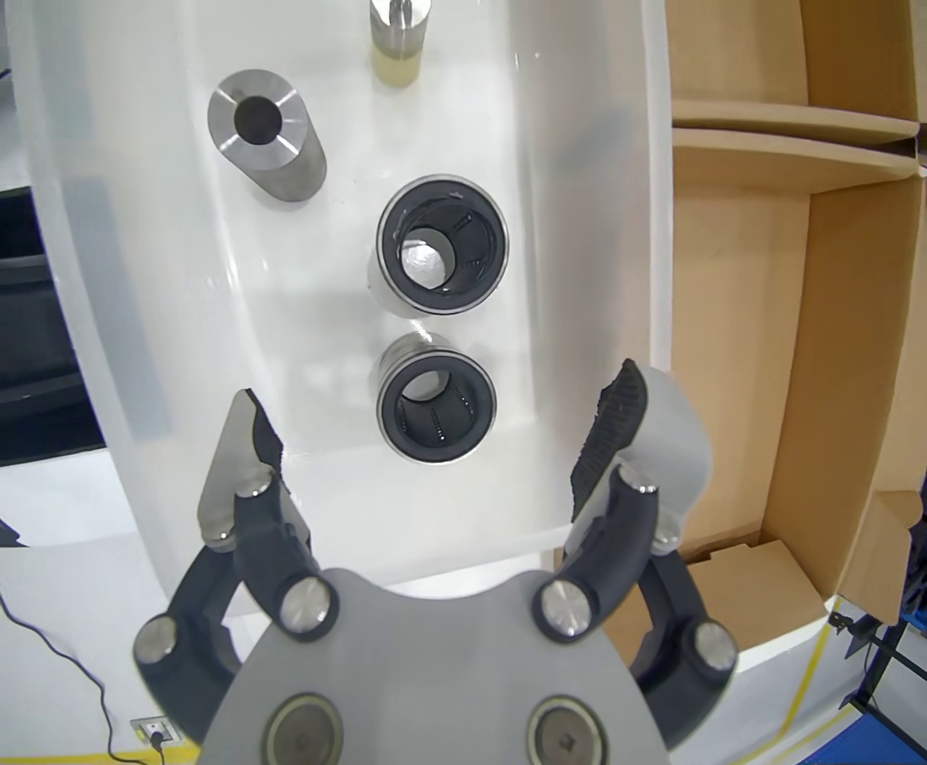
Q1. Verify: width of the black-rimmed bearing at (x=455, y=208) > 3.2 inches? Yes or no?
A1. no

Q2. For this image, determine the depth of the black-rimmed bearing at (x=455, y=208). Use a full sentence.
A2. From where the picture was taken, the black-rimmed bearing at (x=455, y=208) is about 5.4 inches away.

